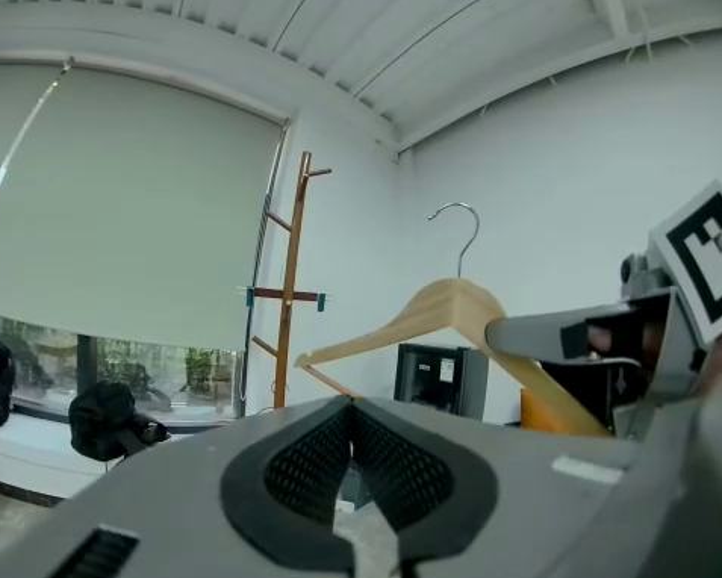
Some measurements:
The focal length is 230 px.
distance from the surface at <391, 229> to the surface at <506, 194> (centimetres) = 86
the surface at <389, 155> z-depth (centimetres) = 189
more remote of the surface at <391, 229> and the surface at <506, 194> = surface at <391, 229>
